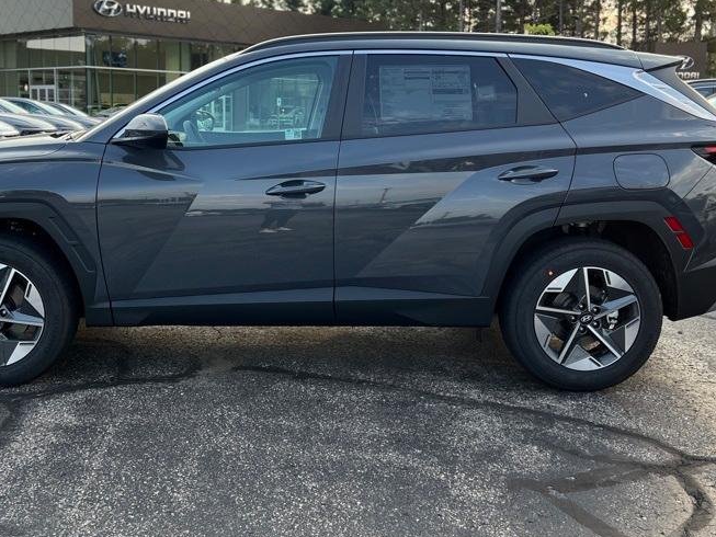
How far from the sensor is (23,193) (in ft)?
12.4

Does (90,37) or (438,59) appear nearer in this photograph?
(438,59)

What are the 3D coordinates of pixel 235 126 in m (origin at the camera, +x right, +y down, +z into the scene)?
(-0.62, -0.72, 3.92)

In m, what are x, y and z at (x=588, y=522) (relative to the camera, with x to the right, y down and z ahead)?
(0.83, 0.92, 2.98)

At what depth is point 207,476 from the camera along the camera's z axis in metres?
3.18

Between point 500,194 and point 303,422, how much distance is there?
1466 millimetres

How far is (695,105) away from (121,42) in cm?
4116

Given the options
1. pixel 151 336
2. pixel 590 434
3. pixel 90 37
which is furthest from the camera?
pixel 90 37

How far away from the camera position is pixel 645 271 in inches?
162

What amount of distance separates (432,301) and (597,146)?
44.5 inches

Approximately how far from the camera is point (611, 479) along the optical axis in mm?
3310

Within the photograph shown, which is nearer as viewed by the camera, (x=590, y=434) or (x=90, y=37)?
(x=590, y=434)

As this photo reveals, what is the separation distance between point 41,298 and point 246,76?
1546 mm

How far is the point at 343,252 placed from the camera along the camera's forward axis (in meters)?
3.90

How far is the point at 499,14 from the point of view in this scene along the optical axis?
169ft

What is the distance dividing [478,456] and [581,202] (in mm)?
1390

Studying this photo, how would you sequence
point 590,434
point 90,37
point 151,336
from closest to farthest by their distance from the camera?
point 590,434, point 151,336, point 90,37

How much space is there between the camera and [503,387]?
429cm

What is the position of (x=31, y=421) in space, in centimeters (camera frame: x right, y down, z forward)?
(-154, 72, 364)

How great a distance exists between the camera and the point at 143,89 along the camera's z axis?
141 ft

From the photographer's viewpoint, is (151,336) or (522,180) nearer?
(522,180)

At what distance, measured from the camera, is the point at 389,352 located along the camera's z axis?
4.81 metres

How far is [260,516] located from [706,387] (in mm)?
2703
